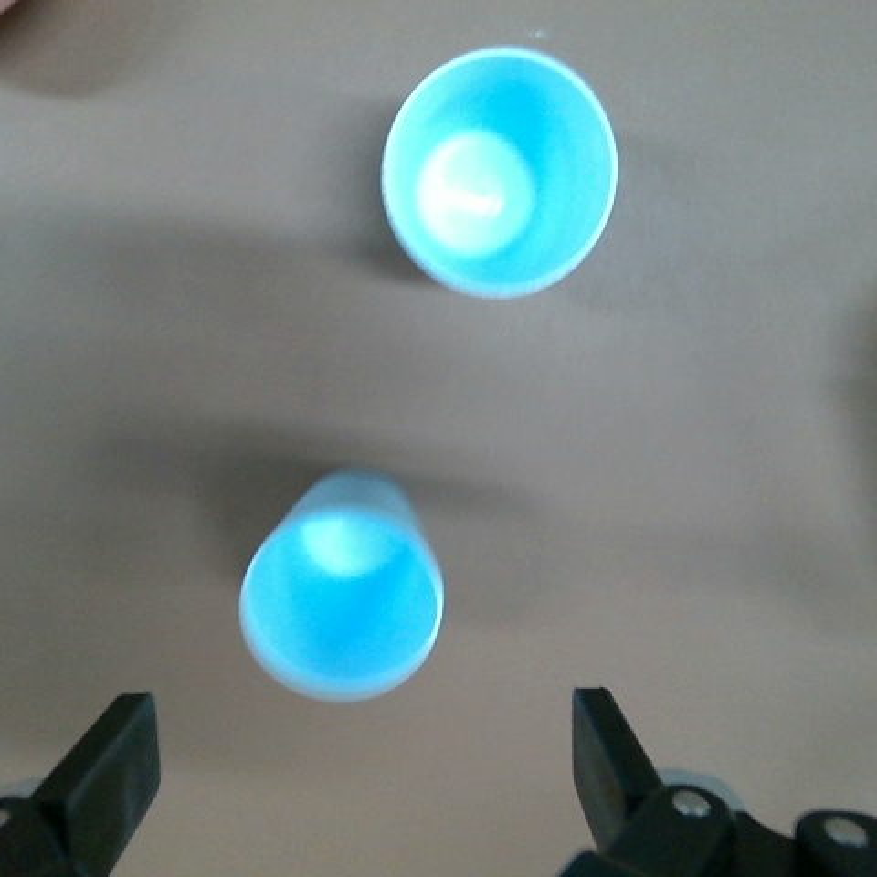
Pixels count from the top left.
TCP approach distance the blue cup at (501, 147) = 153 millimeters
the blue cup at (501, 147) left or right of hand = right
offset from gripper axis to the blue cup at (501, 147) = right: 49 millimeters, up: 167 millimeters
